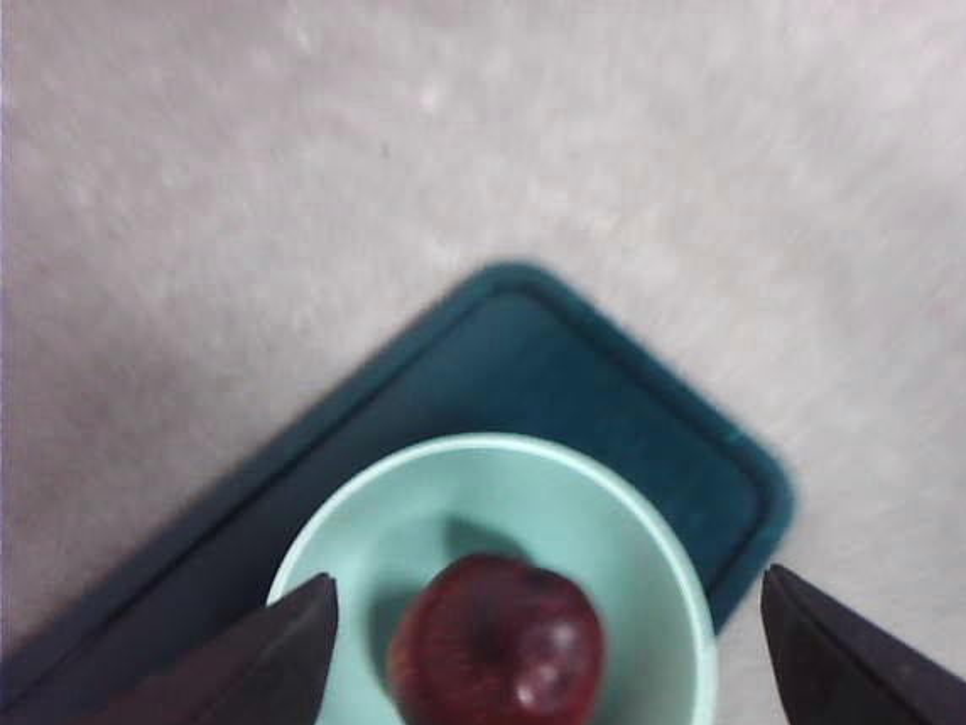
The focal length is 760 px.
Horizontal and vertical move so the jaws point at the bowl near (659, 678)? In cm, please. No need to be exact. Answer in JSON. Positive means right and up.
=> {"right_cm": 3, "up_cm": -9}
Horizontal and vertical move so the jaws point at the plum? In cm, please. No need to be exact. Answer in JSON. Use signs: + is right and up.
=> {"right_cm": -2, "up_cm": -7}
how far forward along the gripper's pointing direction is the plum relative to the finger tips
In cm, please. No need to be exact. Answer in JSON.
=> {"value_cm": 6}
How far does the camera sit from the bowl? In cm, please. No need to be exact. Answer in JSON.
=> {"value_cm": 23}
